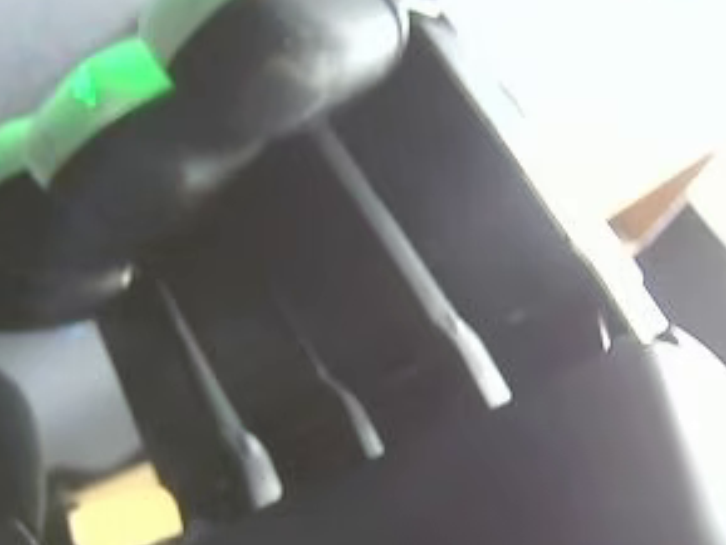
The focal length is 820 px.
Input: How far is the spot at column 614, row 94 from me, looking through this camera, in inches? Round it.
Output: Around 12 in.
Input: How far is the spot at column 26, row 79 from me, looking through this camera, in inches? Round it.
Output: Around 13 in.
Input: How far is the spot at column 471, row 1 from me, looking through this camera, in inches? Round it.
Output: Around 12 in.
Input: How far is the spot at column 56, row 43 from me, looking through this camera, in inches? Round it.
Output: Around 12 in.
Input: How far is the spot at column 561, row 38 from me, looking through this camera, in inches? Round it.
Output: Around 12 in.
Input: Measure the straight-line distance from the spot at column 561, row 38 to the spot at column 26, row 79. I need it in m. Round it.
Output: Around 0.20 m.
